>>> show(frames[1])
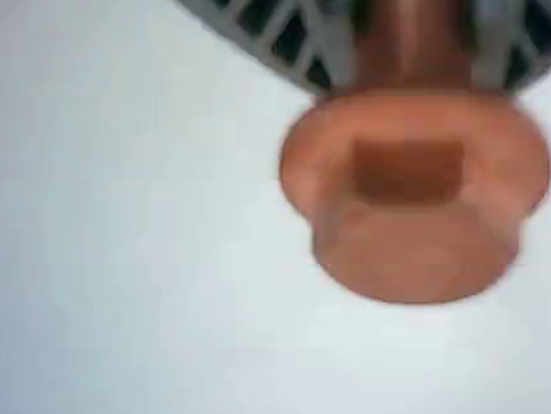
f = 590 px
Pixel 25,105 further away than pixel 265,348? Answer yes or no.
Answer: no
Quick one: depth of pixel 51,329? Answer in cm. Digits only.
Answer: 18
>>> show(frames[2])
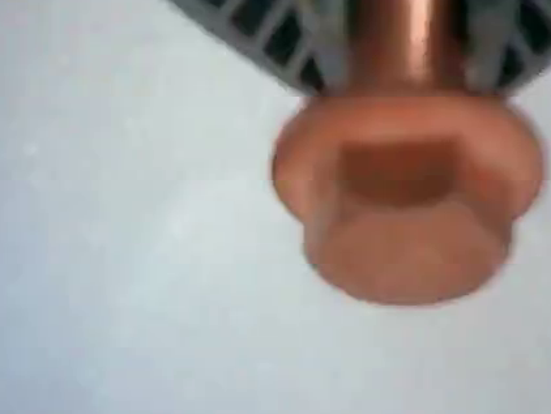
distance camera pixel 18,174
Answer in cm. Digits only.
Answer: 15
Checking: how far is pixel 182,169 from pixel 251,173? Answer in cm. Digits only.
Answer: 2
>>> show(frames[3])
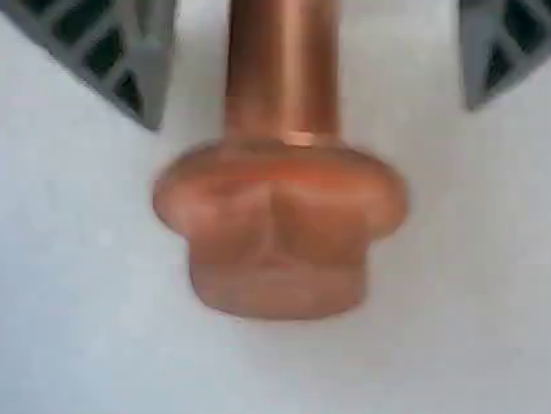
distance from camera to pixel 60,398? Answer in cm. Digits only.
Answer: 16
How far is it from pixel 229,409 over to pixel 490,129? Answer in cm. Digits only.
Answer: 10
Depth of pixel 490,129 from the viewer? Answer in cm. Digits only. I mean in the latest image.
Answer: 15
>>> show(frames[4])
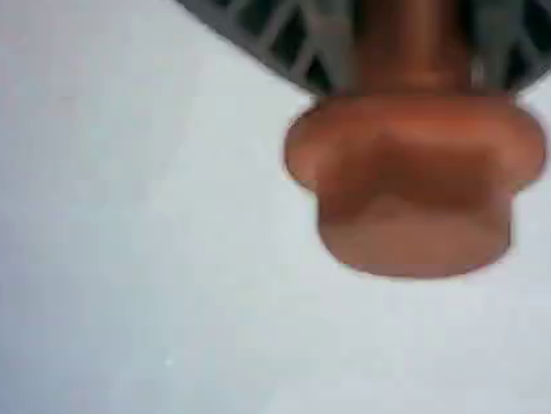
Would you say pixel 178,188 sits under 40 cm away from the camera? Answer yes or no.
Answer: yes
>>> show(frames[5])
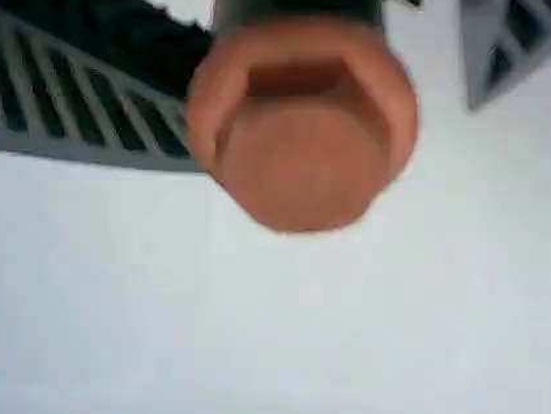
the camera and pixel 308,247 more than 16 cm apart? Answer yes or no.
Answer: yes
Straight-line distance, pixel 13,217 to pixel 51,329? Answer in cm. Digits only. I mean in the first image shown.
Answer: 4
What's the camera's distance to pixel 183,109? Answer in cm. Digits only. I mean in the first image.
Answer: 17
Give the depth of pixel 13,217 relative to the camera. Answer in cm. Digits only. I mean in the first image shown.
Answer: 17
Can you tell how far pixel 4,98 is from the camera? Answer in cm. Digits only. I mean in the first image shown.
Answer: 16
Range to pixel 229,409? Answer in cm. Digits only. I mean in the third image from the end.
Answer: 16
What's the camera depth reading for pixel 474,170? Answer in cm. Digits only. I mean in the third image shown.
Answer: 15
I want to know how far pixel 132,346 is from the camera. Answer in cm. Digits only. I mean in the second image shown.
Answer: 16
